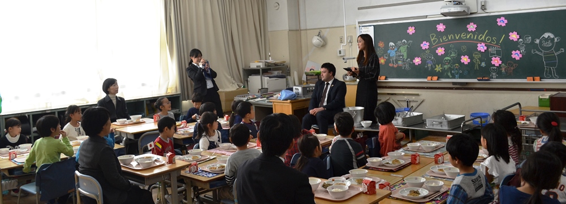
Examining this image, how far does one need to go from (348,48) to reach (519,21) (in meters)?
2.79

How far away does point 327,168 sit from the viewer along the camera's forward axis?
12.0 ft

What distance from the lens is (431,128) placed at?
5.09 meters

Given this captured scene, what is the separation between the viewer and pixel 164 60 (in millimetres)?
7973

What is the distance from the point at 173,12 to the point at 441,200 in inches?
245

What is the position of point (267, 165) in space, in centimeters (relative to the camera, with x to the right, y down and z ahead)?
(-7, 28, 217)

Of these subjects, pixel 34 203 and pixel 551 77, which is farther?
pixel 551 77

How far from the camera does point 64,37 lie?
6.88 metres

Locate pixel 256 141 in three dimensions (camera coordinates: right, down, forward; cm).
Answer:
(-26, 38, 464)

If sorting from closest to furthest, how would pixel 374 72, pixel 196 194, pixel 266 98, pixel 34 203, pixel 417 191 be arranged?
1. pixel 417 191
2. pixel 196 194
3. pixel 34 203
4. pixel 374 72
5. pixel 266 98

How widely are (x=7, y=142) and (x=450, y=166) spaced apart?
456 centimetres

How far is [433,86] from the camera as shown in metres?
7.45

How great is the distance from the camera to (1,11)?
20.7 feet

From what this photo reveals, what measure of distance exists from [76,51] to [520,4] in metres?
6.25

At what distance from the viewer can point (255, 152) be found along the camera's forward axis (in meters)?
3.56

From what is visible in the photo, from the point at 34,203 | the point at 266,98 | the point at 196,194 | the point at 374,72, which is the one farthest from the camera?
the point at 266,98

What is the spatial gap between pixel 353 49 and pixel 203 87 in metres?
2.70

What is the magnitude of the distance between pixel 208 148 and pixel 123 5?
3.90 m

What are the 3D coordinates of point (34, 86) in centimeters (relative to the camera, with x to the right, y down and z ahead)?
(-341, -22, 662)

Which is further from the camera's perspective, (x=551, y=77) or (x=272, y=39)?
(x=272, y=39)

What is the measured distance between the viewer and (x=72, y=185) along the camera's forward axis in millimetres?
4254

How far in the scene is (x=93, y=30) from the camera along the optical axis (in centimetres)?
714

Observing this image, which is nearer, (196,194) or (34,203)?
(196,194)
